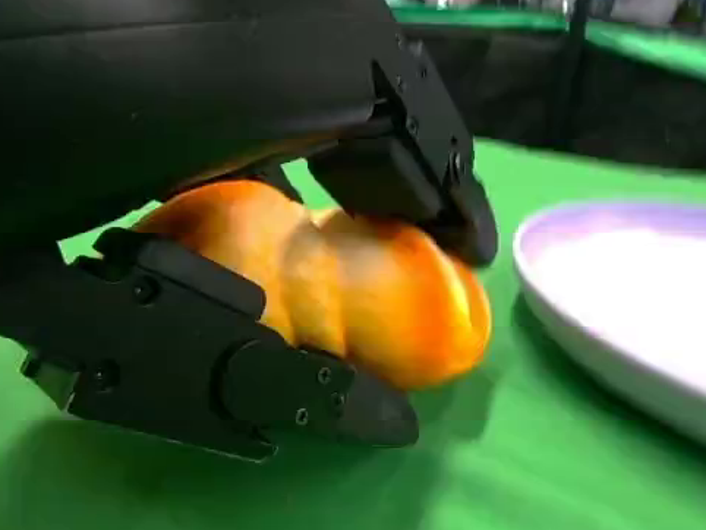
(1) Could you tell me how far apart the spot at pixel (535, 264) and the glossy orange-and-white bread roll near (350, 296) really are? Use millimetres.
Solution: My estimate is 130 millimetres.
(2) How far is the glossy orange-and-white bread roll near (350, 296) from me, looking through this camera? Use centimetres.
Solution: That's 12.5 centimetres.
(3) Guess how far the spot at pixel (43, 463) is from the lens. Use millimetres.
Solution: Roughly 133 millimetres.
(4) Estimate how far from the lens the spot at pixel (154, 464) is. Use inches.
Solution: Approximately 5.3 inches.
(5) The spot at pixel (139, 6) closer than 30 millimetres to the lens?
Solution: No.
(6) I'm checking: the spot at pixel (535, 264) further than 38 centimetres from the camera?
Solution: No.
